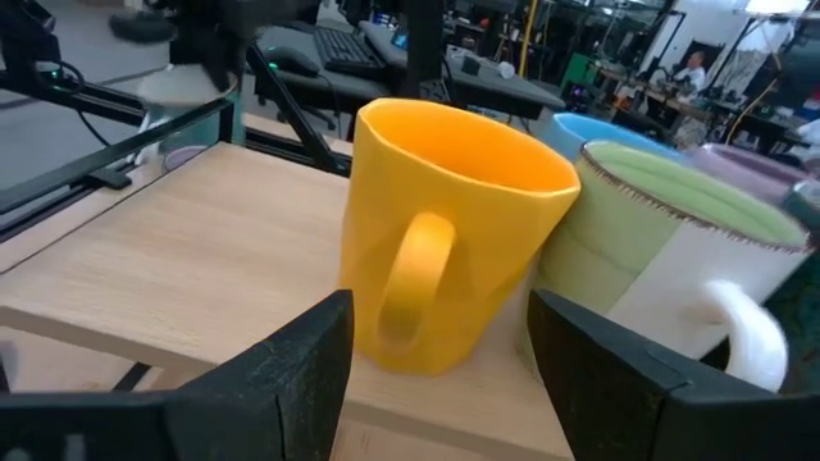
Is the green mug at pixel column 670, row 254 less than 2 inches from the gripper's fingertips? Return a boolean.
false

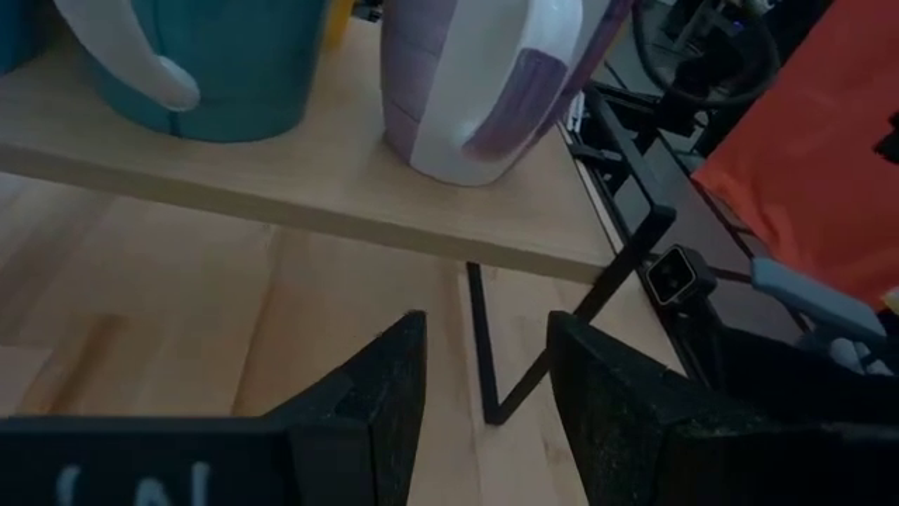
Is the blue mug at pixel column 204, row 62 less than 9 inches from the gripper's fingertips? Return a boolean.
true

